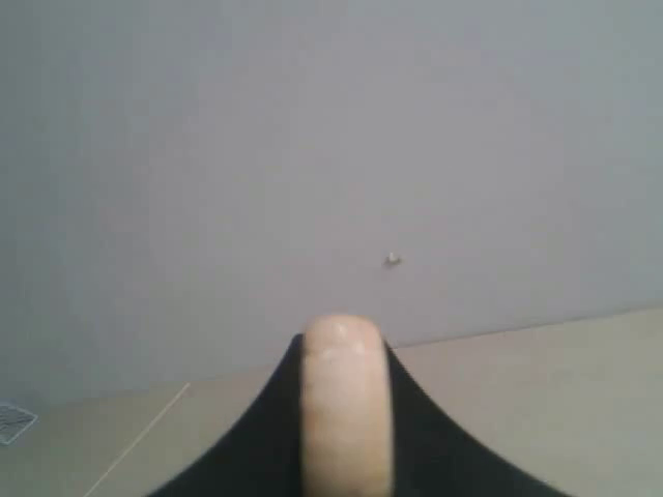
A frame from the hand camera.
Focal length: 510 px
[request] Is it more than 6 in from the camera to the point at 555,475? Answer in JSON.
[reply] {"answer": true}
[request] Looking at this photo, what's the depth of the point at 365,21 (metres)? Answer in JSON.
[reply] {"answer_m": 0.489}
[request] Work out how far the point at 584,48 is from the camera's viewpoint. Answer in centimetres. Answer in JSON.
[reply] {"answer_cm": 42.6}
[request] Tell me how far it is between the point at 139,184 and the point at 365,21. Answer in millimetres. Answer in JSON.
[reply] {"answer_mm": 421}
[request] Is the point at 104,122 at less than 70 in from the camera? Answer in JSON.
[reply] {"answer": true}
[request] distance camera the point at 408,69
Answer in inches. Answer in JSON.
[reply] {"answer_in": 19.5}
